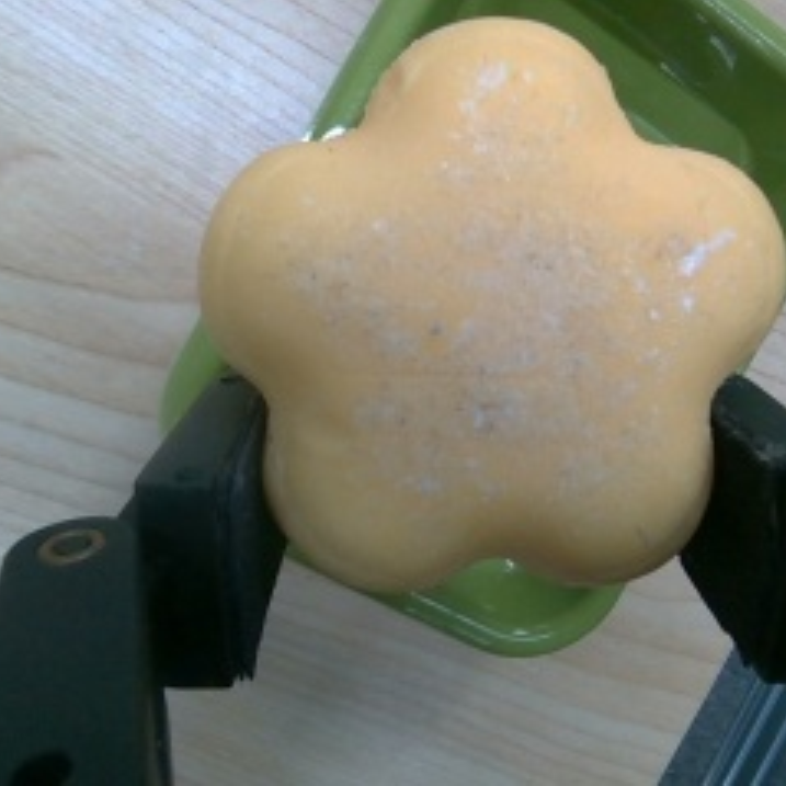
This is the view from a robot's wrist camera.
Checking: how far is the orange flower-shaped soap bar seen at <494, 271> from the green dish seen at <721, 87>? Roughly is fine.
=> 11 cm.
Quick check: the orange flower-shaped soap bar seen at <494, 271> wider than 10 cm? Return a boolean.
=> False
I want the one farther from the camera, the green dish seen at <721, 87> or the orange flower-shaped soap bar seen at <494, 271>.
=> The green dish.
